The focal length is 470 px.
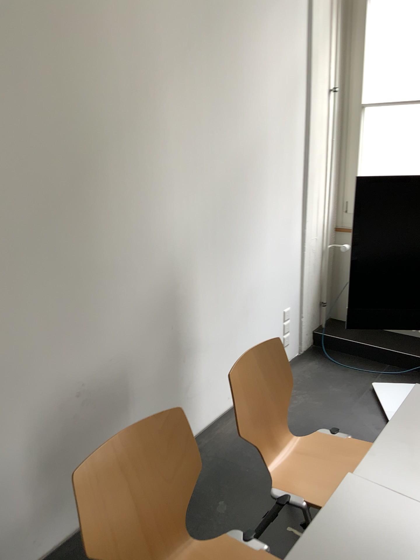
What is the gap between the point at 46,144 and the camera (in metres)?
1.63

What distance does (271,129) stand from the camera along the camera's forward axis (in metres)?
2.79

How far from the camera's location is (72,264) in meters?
1.80

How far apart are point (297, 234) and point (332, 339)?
97 centimetres

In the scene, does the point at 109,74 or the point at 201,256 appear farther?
the point at 201,256

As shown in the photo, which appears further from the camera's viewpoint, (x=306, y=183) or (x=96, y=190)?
(x=306, y=183)

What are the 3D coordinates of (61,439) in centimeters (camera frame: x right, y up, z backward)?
(-60, -67, -188)

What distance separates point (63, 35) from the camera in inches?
63.8

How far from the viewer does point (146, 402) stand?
228 centimetres

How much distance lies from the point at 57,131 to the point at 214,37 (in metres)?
1.05

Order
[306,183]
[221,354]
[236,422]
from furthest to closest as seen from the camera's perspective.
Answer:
1. [306,183]
2. [221,354]
3. [236,422]

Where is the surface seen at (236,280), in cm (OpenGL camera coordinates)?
(16, -4, -275)

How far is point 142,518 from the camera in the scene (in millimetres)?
1350

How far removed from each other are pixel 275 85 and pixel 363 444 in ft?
6.61

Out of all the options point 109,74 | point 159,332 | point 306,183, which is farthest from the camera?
point 306,183

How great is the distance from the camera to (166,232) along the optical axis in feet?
7.25

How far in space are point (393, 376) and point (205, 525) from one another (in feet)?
5.69

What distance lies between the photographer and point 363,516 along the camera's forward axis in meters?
1.12

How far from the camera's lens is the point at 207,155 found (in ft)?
7.75

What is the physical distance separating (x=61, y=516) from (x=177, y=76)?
1.97 metres

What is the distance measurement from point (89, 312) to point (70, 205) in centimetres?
45

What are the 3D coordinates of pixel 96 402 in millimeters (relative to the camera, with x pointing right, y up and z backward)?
(-486, -555, -2006)

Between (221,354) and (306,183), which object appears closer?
(221,354)
